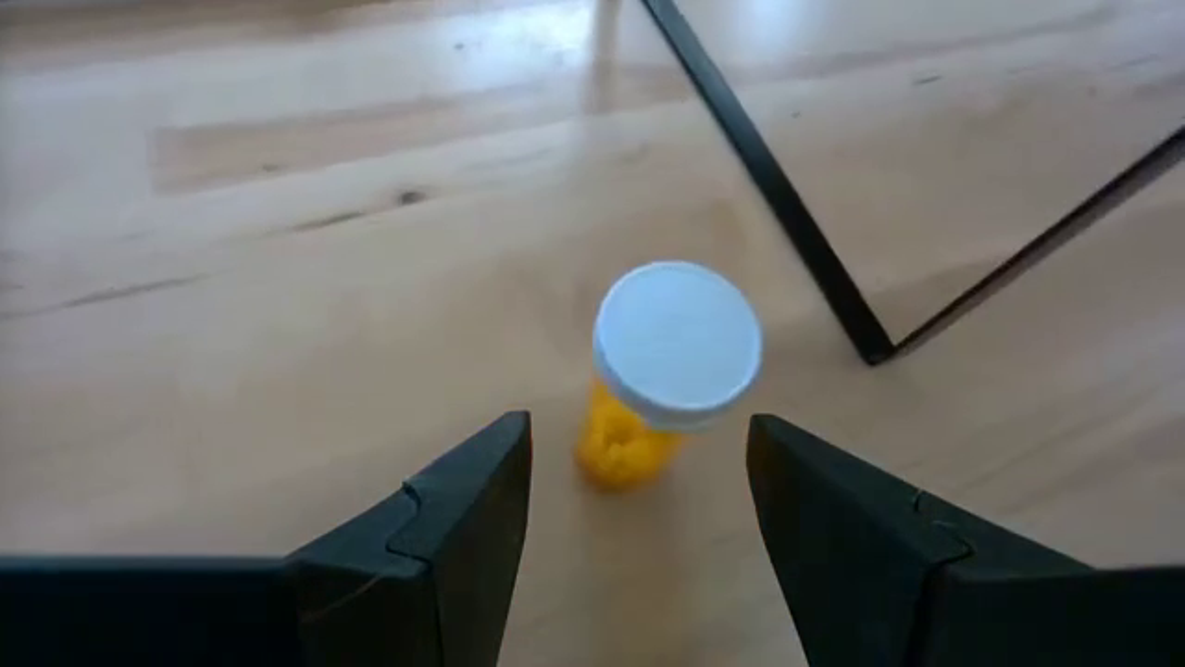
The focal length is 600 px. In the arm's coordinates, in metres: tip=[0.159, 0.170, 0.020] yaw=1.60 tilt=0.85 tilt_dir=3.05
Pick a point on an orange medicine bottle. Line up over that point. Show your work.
Orange medicine bottle: pixel (674, 362)
Going straight down, the gripper lands at: (651, 442)
Gap right in the image ≈ -0.002 m
Gap up in the image ≈ 0.003 m
Image right, in the arm's axes = (cos(yaw), sin(yaw)) = (cos(1.60), sin(1.60)) = (-0.029, 1.000)
Image up, in the arm's axes = (-sin(yaw), cos(yaw)) = (-1.000, -0.029)
Move = gap right · image right + gap up · image up = -0.002 · (-0.029, 1.000) + 0.003 · (-1.000, -0.029) = (-0.003, -0.002) m
Target = tip + move = (0.159, 0.170) + (-0.003, -0.002) = (0.156, 0.168) m
Distance to move = √((-0.003)² + (-0.002)²) = 0.004 m
Lined up already (within 0.02 m)? 0.004 < 0.02, so yes
